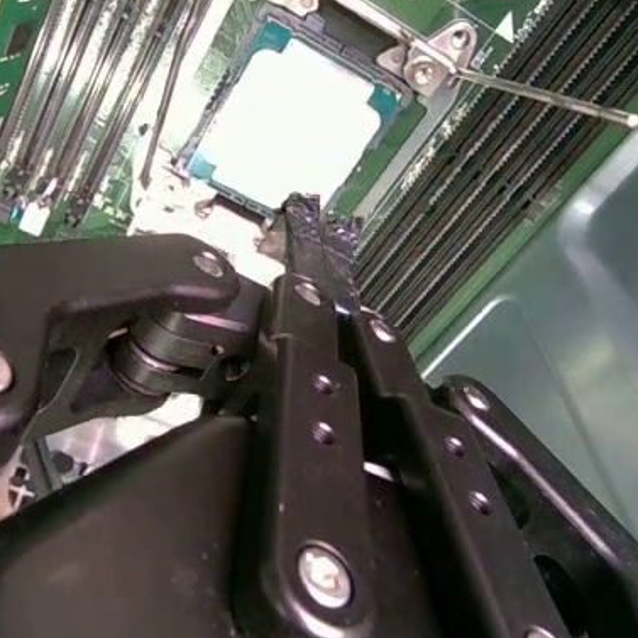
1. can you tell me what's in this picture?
a black robot gripper is reaching over a green circuit board with a cpu in its socket and rows of long dark slots on either side.
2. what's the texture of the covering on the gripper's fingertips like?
shiny and crinkled
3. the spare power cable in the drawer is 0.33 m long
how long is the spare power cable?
0.33 m
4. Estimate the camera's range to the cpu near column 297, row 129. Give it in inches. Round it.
8 inches
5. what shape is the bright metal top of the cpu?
roughly square
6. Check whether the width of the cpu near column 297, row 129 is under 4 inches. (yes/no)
yes
